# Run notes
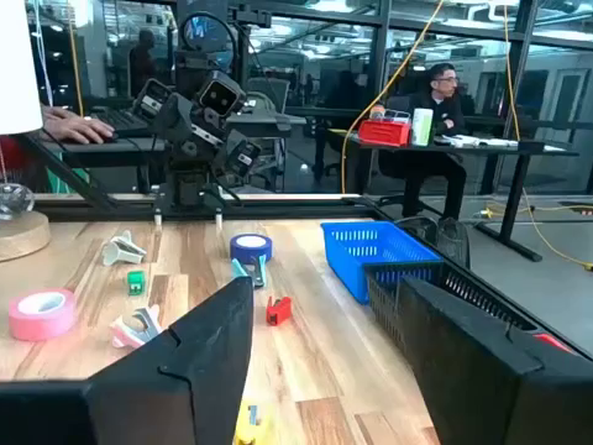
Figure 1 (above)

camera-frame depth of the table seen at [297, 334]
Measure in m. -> approx. 0.43 m
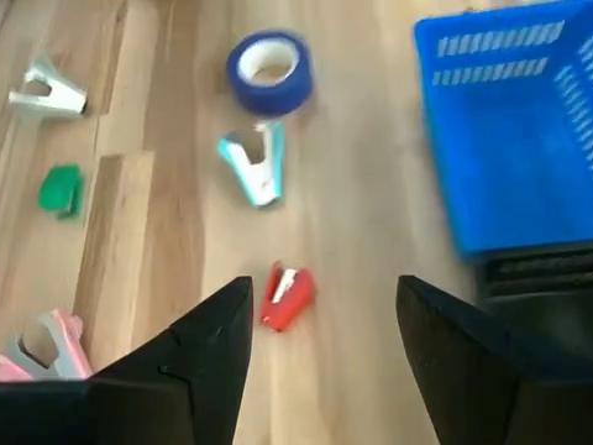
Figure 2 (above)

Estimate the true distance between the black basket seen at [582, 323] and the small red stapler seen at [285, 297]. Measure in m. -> approx. 0.16 m
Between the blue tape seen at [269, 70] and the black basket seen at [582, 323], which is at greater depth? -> the blue tape
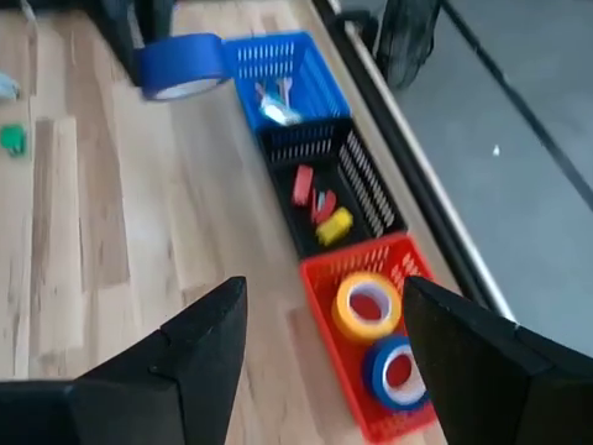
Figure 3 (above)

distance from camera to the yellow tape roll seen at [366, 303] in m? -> approx. 0.39 m
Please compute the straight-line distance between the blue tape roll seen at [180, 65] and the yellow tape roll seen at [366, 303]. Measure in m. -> approx. 0.27 m
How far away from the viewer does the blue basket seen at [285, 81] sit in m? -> approx. 0.51 m
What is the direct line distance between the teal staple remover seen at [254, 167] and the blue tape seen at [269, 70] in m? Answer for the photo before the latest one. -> approx. 0.09 m
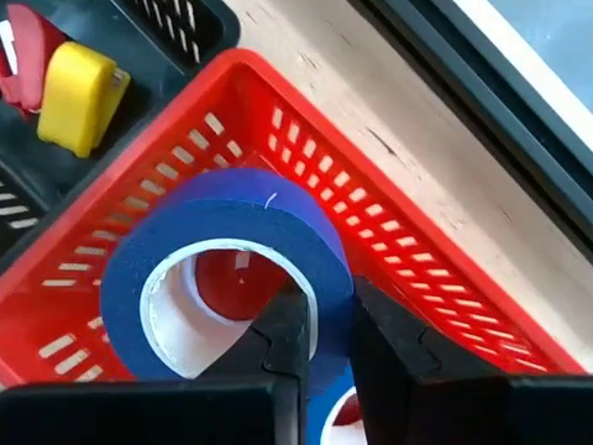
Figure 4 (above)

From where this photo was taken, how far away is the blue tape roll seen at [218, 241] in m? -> approx. 0.09 m
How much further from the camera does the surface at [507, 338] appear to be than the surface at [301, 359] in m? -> approx. 0.06 m
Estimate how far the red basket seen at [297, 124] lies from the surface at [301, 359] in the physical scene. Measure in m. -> approx. 0.07 m
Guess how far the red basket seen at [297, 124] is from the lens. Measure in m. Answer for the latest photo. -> approx. 0.12 m
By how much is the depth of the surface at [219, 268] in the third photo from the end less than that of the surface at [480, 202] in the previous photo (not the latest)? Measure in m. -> 1.32 m
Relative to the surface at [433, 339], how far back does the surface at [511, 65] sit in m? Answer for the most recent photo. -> approx. 0.09 m
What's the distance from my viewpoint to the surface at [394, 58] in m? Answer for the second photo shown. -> approx. 0.31 m
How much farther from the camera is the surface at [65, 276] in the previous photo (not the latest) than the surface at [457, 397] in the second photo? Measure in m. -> 0.30 m
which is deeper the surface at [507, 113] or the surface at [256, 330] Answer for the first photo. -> the surface at [507, 113]
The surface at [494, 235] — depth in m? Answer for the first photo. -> approx. 3.46 m
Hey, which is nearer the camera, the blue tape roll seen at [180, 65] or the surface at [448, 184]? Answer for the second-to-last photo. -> the blue tape roll seen at [180, 65]
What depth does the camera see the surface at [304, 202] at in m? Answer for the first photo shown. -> approx. 0.88 m
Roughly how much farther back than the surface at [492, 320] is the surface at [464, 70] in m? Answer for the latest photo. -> approx. 0.03 m
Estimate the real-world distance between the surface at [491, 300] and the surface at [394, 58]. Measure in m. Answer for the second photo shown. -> approx. 0.20 m
